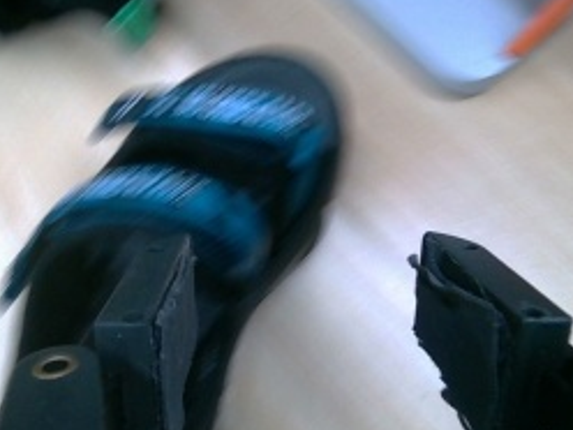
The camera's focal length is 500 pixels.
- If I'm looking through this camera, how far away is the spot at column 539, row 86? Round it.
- Maybe 0.26 m.
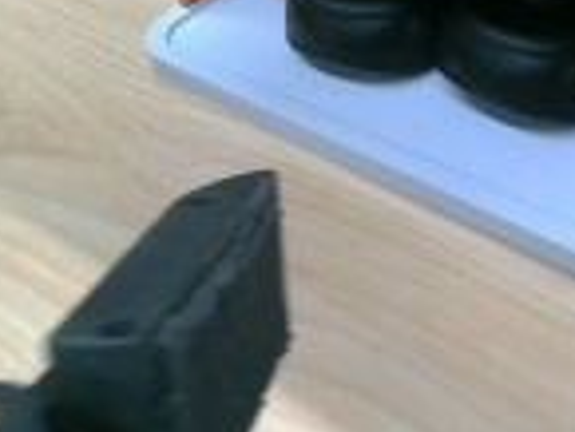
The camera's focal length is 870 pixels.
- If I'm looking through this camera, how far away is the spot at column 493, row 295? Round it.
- Maybe 0.27 m.
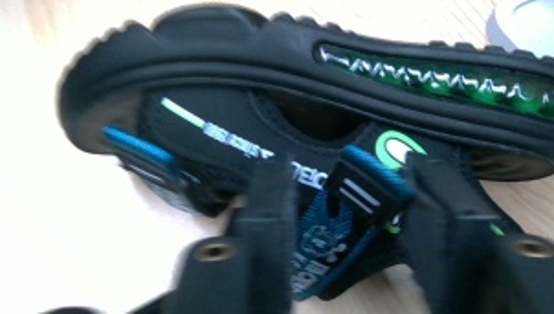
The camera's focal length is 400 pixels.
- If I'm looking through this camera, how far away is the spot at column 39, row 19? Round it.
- Maybe 0.23 m.
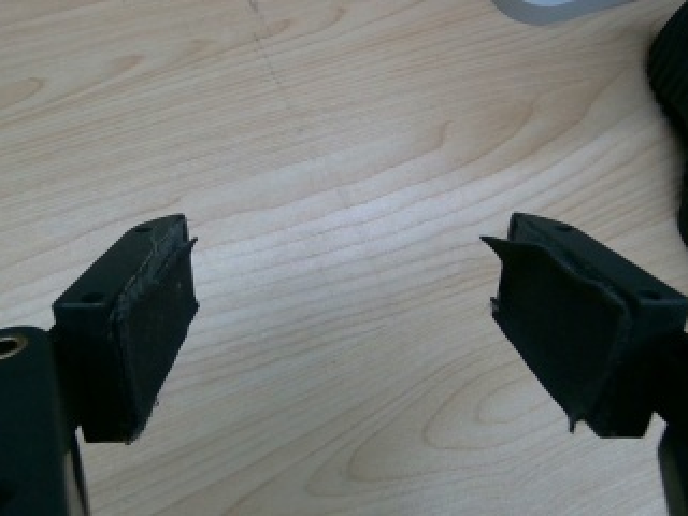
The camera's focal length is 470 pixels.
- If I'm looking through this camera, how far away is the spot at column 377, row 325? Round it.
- Maybe 0.19 m.
